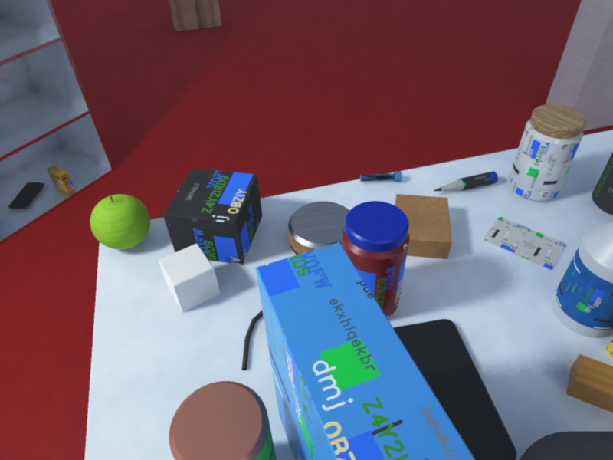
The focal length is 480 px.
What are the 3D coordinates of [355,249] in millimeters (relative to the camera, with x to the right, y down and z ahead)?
(47, 18, 448)

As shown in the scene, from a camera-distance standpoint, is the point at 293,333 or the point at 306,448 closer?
the point at 293,333

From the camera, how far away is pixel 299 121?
2.066 meters

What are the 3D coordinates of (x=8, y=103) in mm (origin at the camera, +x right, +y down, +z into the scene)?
(-1077, -458, 1714)

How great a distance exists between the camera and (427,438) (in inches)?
8.62

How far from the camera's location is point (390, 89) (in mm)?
2249

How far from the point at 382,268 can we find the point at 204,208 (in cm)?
22.3

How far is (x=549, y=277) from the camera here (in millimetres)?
550

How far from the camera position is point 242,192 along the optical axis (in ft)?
1.872

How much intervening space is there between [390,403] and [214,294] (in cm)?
34.3

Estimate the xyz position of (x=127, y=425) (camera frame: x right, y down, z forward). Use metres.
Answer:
(-0.166, 0.181, 0.440)

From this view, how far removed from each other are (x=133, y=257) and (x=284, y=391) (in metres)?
0.337

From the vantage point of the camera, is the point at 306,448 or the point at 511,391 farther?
the point at 511,391

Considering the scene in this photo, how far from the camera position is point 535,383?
45.7 cm

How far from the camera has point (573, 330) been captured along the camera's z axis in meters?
0.497

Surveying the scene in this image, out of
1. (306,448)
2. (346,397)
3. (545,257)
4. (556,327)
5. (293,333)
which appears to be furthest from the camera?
(545,257)

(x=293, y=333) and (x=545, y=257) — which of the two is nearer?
(x=293, y=333)

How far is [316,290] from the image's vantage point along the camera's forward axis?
0.284m

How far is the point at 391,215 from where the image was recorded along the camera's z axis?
1.492 ft

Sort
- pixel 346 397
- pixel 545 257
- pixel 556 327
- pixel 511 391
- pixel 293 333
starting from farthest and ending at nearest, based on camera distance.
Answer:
pixel 545 257
pixel 556 327
pixel 511 391
pixel 293 333
pixel 346 397

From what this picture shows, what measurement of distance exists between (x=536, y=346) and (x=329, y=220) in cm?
26.3

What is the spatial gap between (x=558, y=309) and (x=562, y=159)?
0.201 metres

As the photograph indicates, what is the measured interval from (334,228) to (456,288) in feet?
0.512
